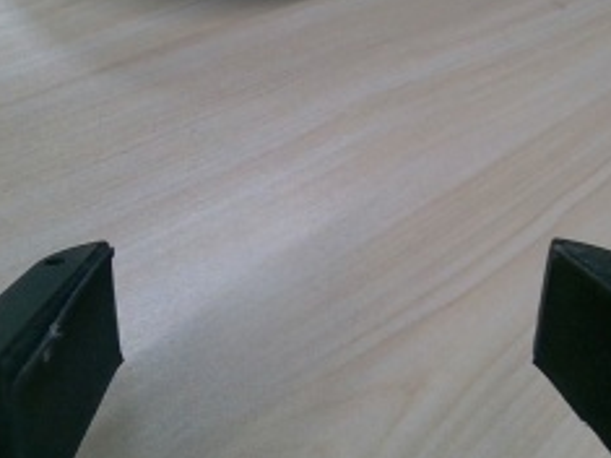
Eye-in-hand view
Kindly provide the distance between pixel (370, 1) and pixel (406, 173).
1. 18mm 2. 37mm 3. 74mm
3.
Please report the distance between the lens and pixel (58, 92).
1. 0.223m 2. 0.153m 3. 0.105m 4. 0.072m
2.
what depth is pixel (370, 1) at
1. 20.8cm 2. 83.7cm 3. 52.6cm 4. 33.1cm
1.
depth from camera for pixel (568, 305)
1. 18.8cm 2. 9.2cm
2.
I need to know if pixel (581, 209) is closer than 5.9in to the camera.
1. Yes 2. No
2.
